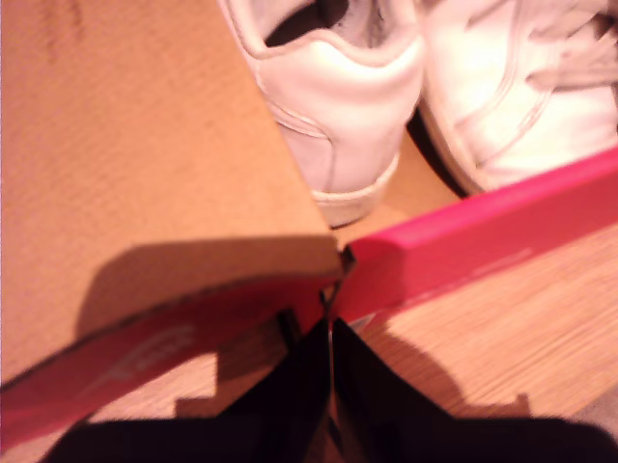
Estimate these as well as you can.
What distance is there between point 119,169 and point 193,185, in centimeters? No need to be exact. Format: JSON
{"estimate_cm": 2}
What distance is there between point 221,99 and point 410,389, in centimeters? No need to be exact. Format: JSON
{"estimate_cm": 8}
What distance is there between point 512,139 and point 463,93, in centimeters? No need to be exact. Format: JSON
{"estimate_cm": 3}
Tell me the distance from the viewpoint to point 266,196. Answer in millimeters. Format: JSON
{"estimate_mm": 104}
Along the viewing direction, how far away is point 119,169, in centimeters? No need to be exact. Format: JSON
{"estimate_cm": 12}
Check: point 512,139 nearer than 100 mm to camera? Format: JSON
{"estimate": false}
